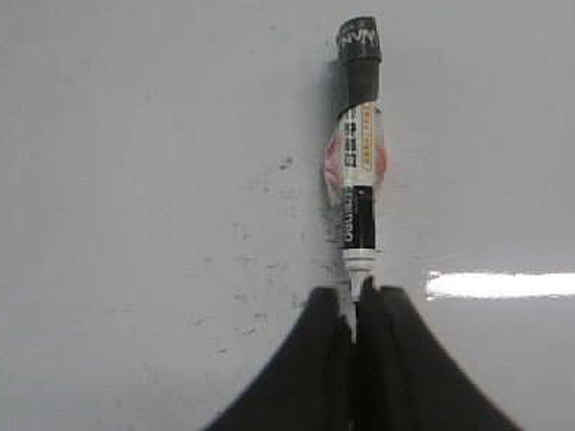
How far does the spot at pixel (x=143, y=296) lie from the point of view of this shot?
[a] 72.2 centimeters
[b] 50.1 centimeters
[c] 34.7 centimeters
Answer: c
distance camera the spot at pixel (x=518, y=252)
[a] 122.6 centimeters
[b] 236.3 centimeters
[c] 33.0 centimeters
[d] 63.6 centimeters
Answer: c
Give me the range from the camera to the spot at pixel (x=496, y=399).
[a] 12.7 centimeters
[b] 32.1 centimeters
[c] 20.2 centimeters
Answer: b
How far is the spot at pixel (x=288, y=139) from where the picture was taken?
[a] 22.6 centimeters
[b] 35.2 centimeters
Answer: b
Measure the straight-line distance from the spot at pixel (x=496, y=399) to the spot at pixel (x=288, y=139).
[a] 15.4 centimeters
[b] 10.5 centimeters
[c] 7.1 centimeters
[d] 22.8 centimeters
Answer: a
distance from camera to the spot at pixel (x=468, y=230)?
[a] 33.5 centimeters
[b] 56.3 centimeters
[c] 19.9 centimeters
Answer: a
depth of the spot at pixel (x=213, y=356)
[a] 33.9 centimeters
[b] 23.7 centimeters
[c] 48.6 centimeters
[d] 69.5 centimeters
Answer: a
